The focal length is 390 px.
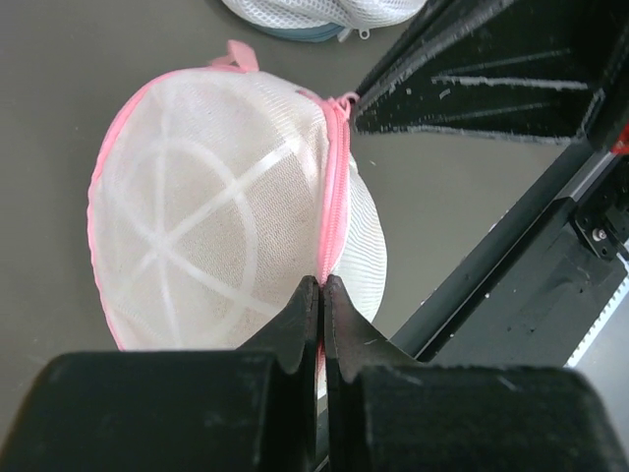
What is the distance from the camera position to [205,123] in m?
0.15

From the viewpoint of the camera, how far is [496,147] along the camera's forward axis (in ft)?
1.21

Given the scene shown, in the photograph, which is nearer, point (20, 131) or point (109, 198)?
point (109, 198)

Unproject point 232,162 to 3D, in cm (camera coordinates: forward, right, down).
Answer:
(14.5, -3.3, -2.8)

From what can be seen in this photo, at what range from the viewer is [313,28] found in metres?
0.30

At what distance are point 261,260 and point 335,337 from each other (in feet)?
0.21

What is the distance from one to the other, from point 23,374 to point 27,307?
4.1cm

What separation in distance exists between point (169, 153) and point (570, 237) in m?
0.40

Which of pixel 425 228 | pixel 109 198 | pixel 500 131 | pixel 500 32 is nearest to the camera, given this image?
pixel 500 32

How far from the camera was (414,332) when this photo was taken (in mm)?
337

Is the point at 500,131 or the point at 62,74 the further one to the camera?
the point at 62,74

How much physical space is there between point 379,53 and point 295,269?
263 mm

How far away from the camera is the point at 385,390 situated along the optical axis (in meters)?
0.03

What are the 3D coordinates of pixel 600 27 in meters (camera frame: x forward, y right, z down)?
(0.105, 0.077, -0.058)

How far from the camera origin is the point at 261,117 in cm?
14.1

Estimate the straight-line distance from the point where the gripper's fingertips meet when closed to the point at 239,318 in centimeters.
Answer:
3.5

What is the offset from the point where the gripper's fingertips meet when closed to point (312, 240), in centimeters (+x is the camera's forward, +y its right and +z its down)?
(-1.0, -0.4, -1.8)

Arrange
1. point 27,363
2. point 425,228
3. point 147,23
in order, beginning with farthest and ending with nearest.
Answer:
point 425,228, point 147,23, point 27,363

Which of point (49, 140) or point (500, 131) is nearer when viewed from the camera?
point (500, 131)

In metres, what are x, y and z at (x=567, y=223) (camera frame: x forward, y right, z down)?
(0.394, 0.257, -0.013)

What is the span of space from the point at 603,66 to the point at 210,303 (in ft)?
0.50

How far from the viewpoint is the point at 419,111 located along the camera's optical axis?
0.14m

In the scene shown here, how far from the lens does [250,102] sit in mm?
144

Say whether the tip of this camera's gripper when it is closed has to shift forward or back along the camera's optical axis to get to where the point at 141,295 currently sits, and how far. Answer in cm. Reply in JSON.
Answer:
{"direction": "forward", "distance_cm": 2.4}

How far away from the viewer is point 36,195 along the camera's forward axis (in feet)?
0.79

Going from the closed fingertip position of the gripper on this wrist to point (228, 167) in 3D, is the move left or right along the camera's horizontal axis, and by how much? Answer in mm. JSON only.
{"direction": "left", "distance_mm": 35}

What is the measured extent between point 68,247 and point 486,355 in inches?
13.66
